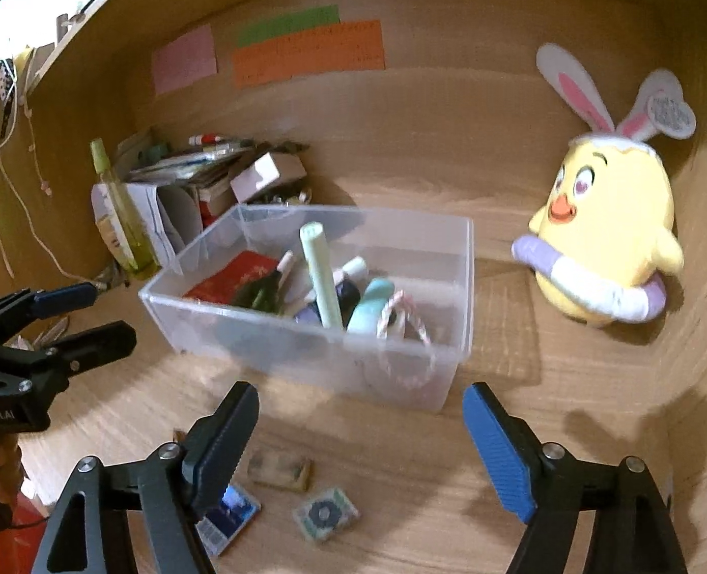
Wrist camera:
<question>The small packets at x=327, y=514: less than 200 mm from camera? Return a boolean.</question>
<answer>True</answer>
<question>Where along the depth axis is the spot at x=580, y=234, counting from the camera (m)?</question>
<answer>Close to 0.199 m.</answer>
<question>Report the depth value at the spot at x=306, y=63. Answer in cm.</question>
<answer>The spot at x=306, y=63 sits about 31.4 cm away.</answer>
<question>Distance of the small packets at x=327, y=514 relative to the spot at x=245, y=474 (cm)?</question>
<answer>Roughly 6.8 cm in a straight line.</answer>
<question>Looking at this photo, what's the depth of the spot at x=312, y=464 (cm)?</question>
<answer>Approximately 18.4 cm.</answer>
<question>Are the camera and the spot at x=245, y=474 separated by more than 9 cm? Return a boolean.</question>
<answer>True</answer>
